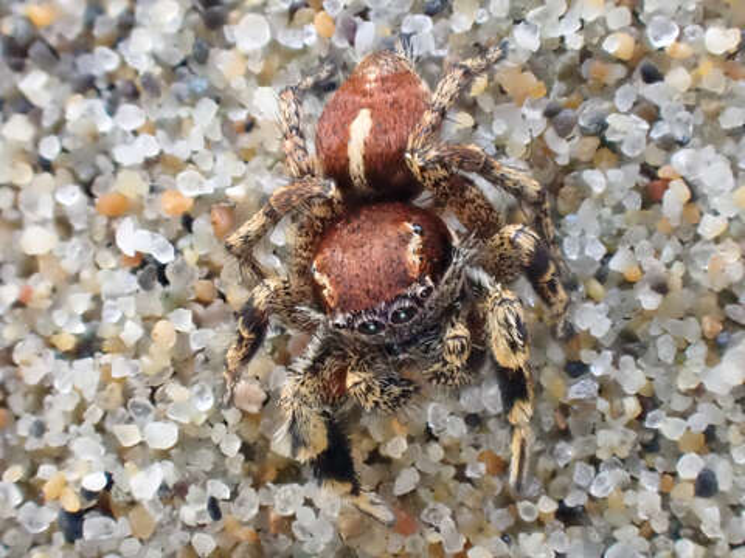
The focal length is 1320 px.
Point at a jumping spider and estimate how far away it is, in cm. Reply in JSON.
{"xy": [395, 264], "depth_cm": 2.9}
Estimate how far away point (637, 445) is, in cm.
3.1
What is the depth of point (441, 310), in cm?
2.9
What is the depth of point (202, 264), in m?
0.034
